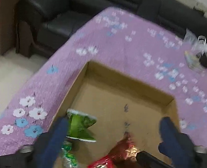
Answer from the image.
Compute the depth of the shallow cardboard box near <131, 80> in camera coordinates. Tell me briefly.
The shallow cardboard box near <131, 80> sits about 29.7 cm away.
Length of the straight line joining the shallow cardboard box near <131, 80> and the green snack bag near <80, 127>? Tell me briefly.
My estimate is 14.7 cm.
Find the depth of the dark red snack bag near <128, 155>. Tell me briefly.
Roughly 18.9 cm.
How far does the spot at <89, 97> lie from the point of view of this shot? Tell me briefly.
I'd say 27.5 cm.
Judging by depth only, is the green snack bag near <80, 127> nearer to the viewer than the spot at <154, 38>?
yes
Compute the norm of the vector from the dark red snack bag near <128, 155> to the spot at <114, 146>. Tell me briefly.
I'd say 2.5 cm.
what is distance of the spot at <160, 3> to the camera
Tell me briefly.
Looks like 124.0 cm.
Quick one: depth of the spot at <107, 112>? Tell me briefly.
26.5 cm from the camera.
